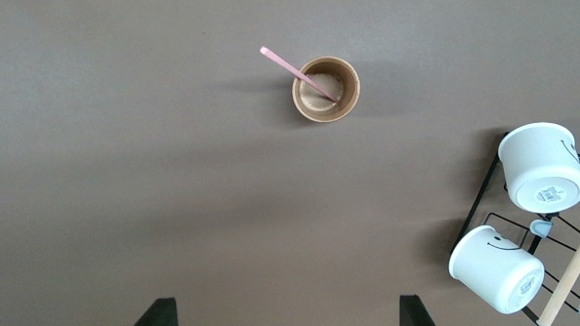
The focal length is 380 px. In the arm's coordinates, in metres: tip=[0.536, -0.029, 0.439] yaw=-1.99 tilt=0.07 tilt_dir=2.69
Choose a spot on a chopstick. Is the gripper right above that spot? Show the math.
Chopstick: at (298, 75)
Where the gripper would land: (305, 151)
Gap right in the image ~ -0.005 m
Gap up in the image ~ 0.109 m
Image right, in the arm's axes = (cos(yaw), sin(yaw)) = (cos(-1.99), sin(-1.99)) = (-0.407, -0.913)
Image up, in the arm's axes = (-sin(yaw), cos(yaw)) = (0.913, -0.407)
Move = gap right * image right + gap up * image up = -0.005 * (-0.407, -0.913) + 0.109 * (0.913, -0.407) = (0.102, -0.040) m
Goal = tip + move = (0.536, -0.029) + (0.102, -0.040) = (0.638, -0.069) m
Distance to move = sqrt(0.102**2 + (-0.040)**2) = 0.110 m
Lined up (within 0.02 m)? 0.110 >= 0.02, so no
